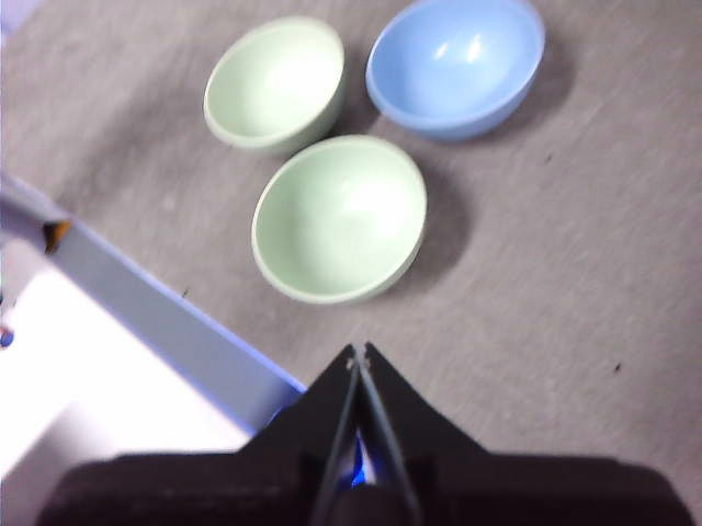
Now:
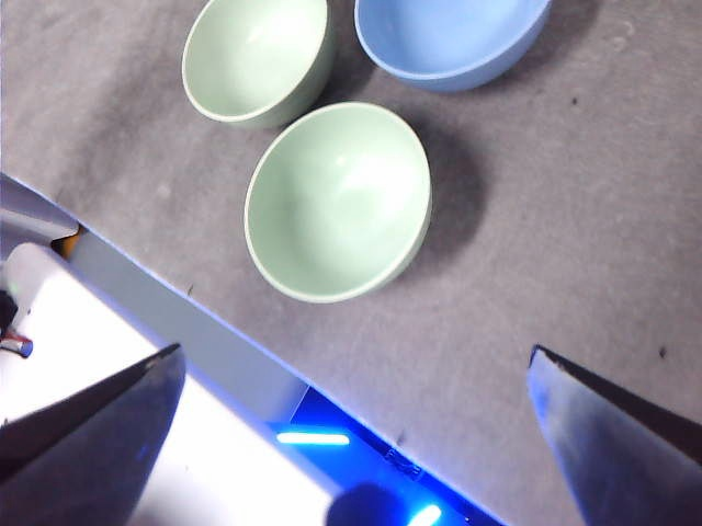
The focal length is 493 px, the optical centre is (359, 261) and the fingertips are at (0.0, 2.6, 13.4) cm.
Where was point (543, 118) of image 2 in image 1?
[522, 169]
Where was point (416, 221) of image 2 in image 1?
[409, 243]
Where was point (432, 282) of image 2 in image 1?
[419, 298]
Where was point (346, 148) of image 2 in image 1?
[350, 176]
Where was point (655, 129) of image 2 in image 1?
[615, 186]
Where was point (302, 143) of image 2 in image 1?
[310, 168]
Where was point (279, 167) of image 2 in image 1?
[287, 187]
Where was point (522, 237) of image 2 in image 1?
[500, 265]
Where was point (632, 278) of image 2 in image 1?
[593, 306]
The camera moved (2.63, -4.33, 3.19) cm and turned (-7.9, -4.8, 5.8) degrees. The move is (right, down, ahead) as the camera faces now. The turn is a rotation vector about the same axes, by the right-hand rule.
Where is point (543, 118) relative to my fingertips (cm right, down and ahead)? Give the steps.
Match in image 1: (522, 169)
Lens distortion: small
With the camera's turn undone = (522, 169) rotated by (7.9, 4.8, -5.8) degrees = (562, 72)
Parallax in y = 72 − 118 = -46 px
Pixels from centre = 72 − 261 = -189 px
Depth = (focal length × move down − pixels from centre × move ahead) ÷ parallax = (493 × (-4.33) − (-189) × 3.19) ÷ (-46) = (-2134.69 − (-602.91)) ÷ (-46) = -1531.78 ÷ (-46) = 33.3 cm
Right of the camera = (x − centre x) × depth ÷ focal length = (543 − 359) × 33.3 ÷ 493 = 12.4 cm
Down from the camera = (y − centre y) × depth ÷ focal length = (118 − 261) × 33.3 ÷ 493 = -9.7 cm
From the fingertips = (right, down, depth) − fingertips = (12.4, -9.7, 33.3) − (0.0, 2.6, 13.4) = (12.4, -12.3, 19.9) cm
Would closing now pinch that exact spot? no
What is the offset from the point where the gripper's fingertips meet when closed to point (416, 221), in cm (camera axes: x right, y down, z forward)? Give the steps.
Match in image 1: (409, 243)
Lens distortion: small
With the camera's turn undone = (409, 243) rotated by (7.9, 4.8, -5.8) degrees = (447, 166)
Parallax in y = 166 − 221 = -55 px
Pixels from centre = 166 − 261 = -95 px
Depth = (focal length × move down − pixels from centre × move ahead) ÷ parallax = (493 × (-4.33) − (-95) × 3.19) ÷ (-55) = (-2134.69 − (-303.05)) ÷ (-55) = -1831.64 ÷ (-55) = 33.3 cm
Right of the camera = (x − centre x) × depth ÷ focal length = (416 − 359) × 33.3 ÷ 493 = 3.9 cm
Down from the camera = (y − centre y) × depth ÷ focal length = (221 − 261) × 33.3 ÷ 493 = -2.7 cm
From the fingertips = (right, down, depth) − fingertips = (3.9, -2.7, 33.3) − (0.0, 2.6, 13.4) = (3.9, -5.3, 19.9) cm
Would closing now pinch that exact spot? no
